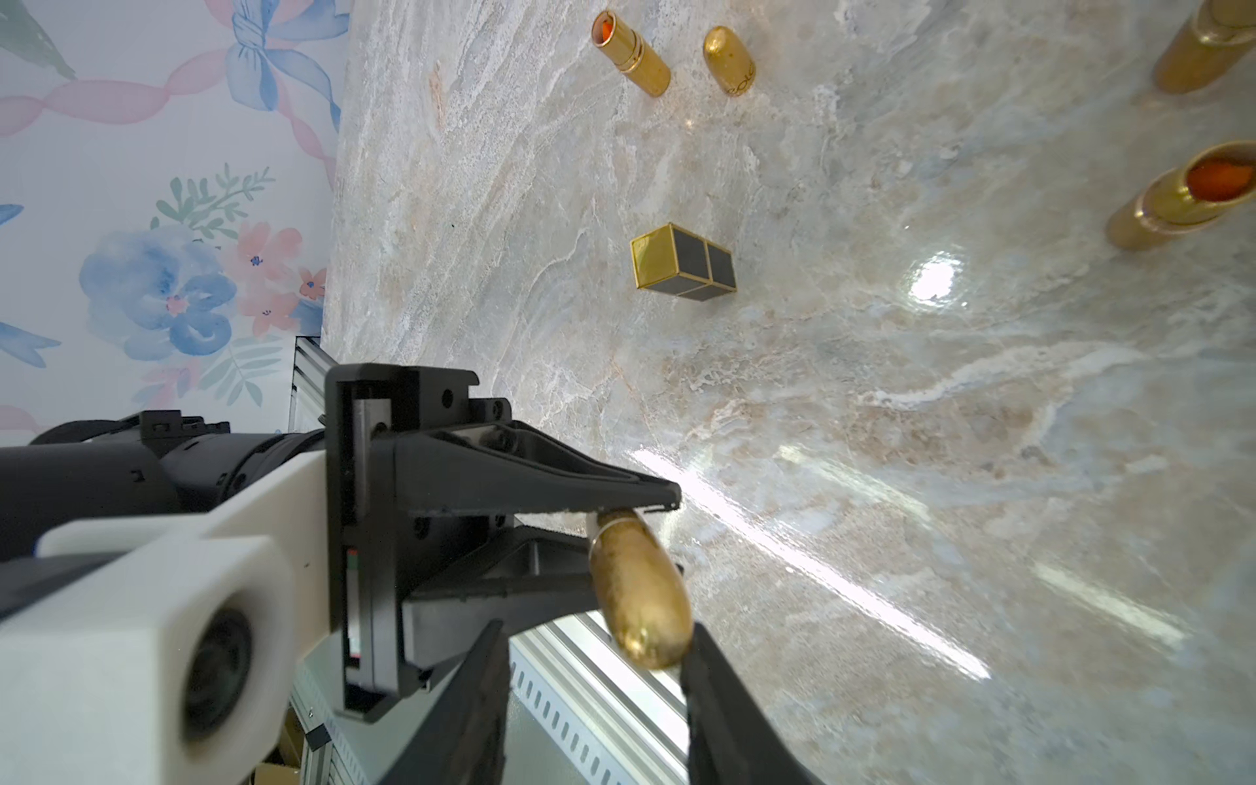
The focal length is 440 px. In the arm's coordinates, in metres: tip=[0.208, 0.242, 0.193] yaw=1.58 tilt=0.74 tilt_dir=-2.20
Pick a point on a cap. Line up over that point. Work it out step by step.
Cap: at (639, 591)
Where the gripper would land: (800, 480)
Offset right in the picture ≈ 0.007 m (as if seen from straight overhead; perspective puts the point's pixel left of the landing spot)
Offset up in the picture ≈ 0.012 m (as if seen from straight overhead; perspective puts the point's pixel below the landing spot)
Picture right, in the arm's axes = (cos(yaw), sin(yaw)) = (cos(1.58), sin(1.58)) = (-0.009, 1.000)
Picture up, in the arm's axes = (-sin(yaw), cos(yaw)) = (-1.000, -0.009)
Move = offset right × picture right + offset up × picture up = 0.007 × (-0.009, 1.000) + 0.012 × (-1.000, -0.009) = (-0.012, 0.007) m
Goal = tip + move = (0.208, 0.242) + (-0.012, 0.007) = (0.196, 0.249) m
Distance to move = √((-0.012)² + 0.007²) = 0.014 m
Already lined up (within 0.02 m)? 0.014 < 0.02, so yes
